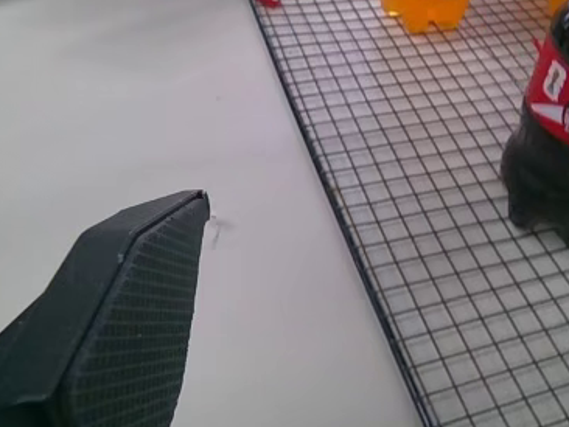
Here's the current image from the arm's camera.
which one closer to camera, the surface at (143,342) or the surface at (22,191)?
surface at (143,342)

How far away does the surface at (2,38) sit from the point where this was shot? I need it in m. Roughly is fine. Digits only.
0.38

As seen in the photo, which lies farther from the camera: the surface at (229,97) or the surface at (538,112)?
surface at (229,97)

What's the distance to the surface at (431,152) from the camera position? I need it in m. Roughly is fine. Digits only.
0.33

